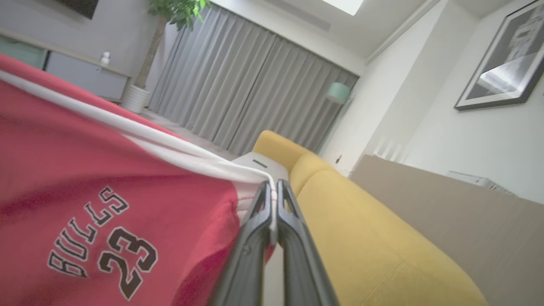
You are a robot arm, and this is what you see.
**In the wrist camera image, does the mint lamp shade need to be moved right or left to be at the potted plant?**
Left.

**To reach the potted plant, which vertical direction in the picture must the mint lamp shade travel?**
Up.

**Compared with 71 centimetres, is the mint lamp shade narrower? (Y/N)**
Y.

